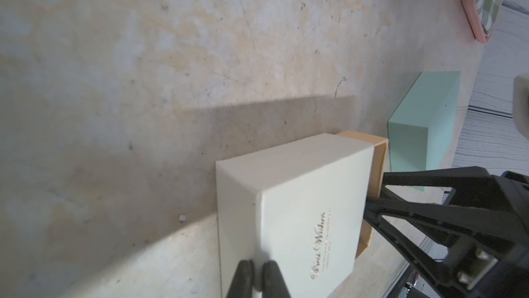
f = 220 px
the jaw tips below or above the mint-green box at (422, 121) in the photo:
Below.
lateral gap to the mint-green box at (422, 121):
16.0 cm to the right.
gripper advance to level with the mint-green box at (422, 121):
12.7 cm.
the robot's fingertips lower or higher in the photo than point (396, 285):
Higher.
